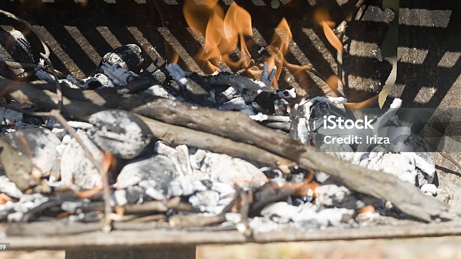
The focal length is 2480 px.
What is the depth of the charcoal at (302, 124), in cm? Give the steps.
Edge pixels: (302, 99), (301, 143)
Physical size: about 3.5 cm
Apparent size = sqrt((302 - 301)^2 + (143 - 99)^2) = 44 px
Depth = focal length * physical size / apparent size = 2480 * 3.5 / 44 = 197.3 cm
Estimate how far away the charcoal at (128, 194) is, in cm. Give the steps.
Edge pixels: (113, 199), (144, 192)
Physical size: about 2.4 cm
Apparent size = sqrt((144 - 113)^2 + (199 - 192)^2) = 32 px
Depth = focal length * physical size / apparent size = 2480 * 2.4 / 32 = 186.0 cm
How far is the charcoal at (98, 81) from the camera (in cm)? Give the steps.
Edge pixels: (83, 83), (111, 80)
Physical size: about 2.3 cm
Apparent size = sqrt((111 - 83)^2 + (83 - 80)^2) = 28 px
Depth = focal length * physical size / apparent size = 2480 * 2.3 / 28 = 203.7 cm
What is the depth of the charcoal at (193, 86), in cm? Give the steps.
Edge pixels: (166, 67), (211, 106)
Physical size: about 4.8 cm
Apparent size = sqrt((211 - 166)^2 + (106 - 67)^2) = 60 px
Depth = focal length * physical size / apparent size = 2480 * 4.8 / 60 = 198.4 cm
